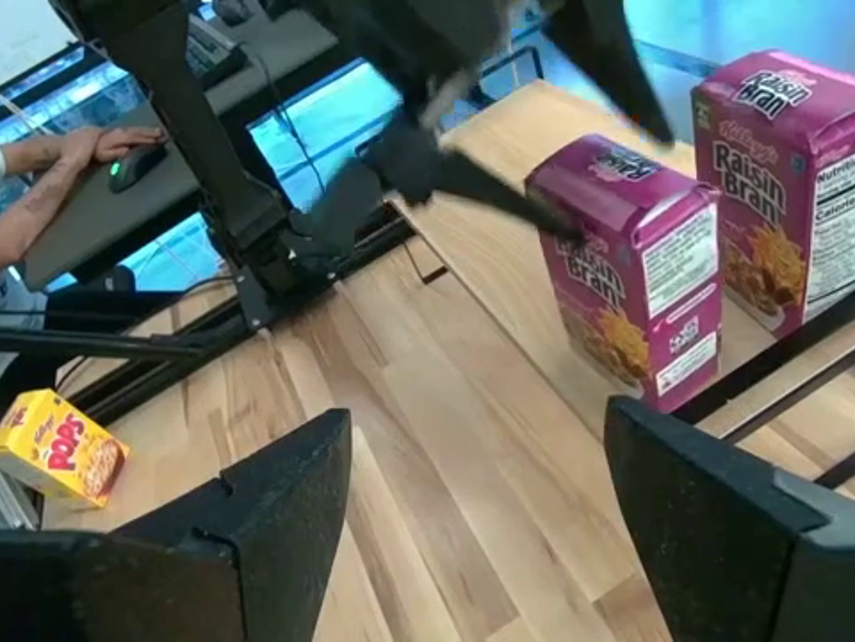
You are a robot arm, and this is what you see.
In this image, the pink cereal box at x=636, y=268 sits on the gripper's right.
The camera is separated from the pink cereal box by 22.0 cm.
